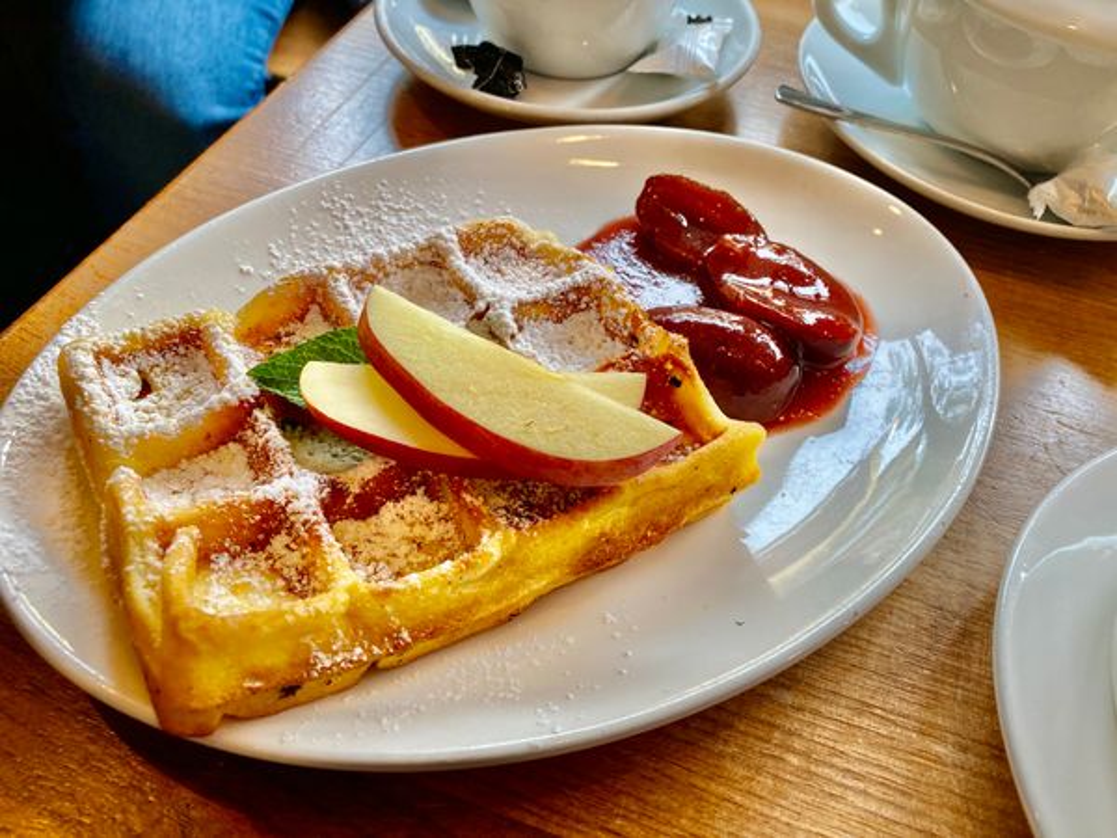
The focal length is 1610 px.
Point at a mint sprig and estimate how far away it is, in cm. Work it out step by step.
Position in the image: (300, 356)
Opposite edges: (257, 384), (356, 337)
Apparent size = √((356 − 257)² + (384 − 337)²) = 110 px
Physical size ≈ 2.6 cm
Distance from the camera = focal length × physical size ÷ apparent size = 1610 × 2.6 ÷ 110 = 38.1 cm
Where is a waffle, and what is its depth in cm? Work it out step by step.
Position in the image: (350, 522)
Opposite edges: (110, 550), (697, 382)
Apparent size = √((697 − 110)² + (550 − 382)²) = 611 px
Physical size ≈ 14.0 cm
Distance from the camera = focal length × physical size ÷ apparent size = 1610 × 14.0 ÷ 611 = 36.9 cm
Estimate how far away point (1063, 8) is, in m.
0.446
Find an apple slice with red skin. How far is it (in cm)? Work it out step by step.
Position in the image: (403, 425)
Opposite edges: (313, 414), (637, 406)
Apparent size = √((637 − 313)² + (414 − 406)²) = 324 px
Physical size ≈ 7.5 cm
Distance from the camera = focal length × physical size ÷ apparent size = 1610 × 7.5 ÷ 324 = 37.3 cm
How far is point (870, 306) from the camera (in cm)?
46.0
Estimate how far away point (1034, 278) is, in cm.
49.5
